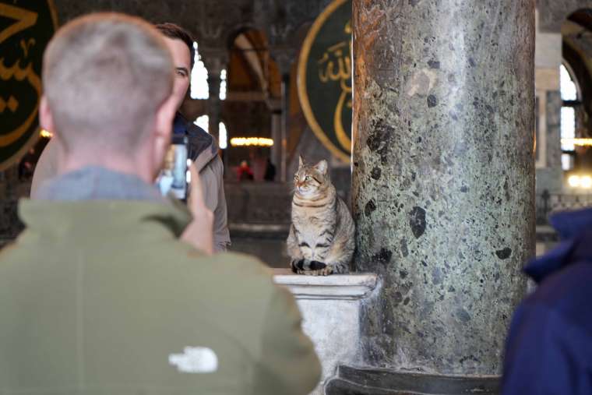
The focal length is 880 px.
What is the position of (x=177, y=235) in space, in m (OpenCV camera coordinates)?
(-0.16, 0.05, 1.20)

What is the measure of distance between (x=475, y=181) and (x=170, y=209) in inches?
78.2

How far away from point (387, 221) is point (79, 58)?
80.7 inches

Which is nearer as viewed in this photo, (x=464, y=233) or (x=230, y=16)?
(x=464, y=233)

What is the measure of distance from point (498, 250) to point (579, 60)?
1794 centimetres

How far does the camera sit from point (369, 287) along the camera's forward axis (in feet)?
10.2

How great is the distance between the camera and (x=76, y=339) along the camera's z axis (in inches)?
43.3

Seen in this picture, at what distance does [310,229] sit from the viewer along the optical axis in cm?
348

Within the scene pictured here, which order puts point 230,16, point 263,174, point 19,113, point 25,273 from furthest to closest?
1. point 263,174
2. point 230,16
3. point 19,113
4. point 25,273

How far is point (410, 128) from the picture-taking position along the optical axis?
3023 mm

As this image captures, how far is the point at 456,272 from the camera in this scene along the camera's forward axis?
9.77ft

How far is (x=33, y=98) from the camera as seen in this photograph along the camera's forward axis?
438cm

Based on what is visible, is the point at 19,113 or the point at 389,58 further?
the point at 19,113

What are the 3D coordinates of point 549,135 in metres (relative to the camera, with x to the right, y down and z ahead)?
(4.28, -1.05, 14.92)

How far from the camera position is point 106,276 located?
1102 mm

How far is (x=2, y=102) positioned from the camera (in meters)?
4.11

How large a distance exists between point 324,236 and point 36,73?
6.38 feet

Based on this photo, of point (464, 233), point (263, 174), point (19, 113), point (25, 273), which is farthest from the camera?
point (263, 174)

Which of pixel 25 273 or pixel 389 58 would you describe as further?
pixel 389 58

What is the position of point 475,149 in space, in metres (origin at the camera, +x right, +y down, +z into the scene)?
(0.60, -0.16, 2.98)

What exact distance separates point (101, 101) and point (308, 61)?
34.3ft

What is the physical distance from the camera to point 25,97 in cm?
431

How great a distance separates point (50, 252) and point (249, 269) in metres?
0.25
